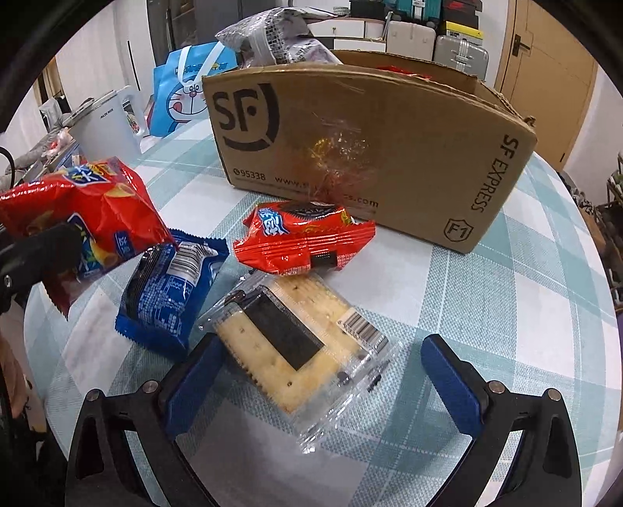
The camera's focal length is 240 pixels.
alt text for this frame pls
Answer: Gripper jaws around a clear-wrapped cracker pack on a checked tablecloth, near a cardboard box.
From the camera, how far is the checked table located at 487,312? Answer in millimeters.
Answer: Somewhere near 130 mm.
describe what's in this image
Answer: A gripper with dark jaws is over a round table with a blue and white checked cloth, where wrapped snacks lie in front of a cardboard SF Express box, with a blue bag and suitcases further back.
The big brown box located at 370,156 from the checked table located at 487,312, distance? Answer in millimeters.
Answer: Somewhere around 132 mm.
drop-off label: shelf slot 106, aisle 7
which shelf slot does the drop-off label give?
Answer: slot 106
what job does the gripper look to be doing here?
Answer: It looks to be picking up packaged snacks, possibly to put them in the cardboard box.
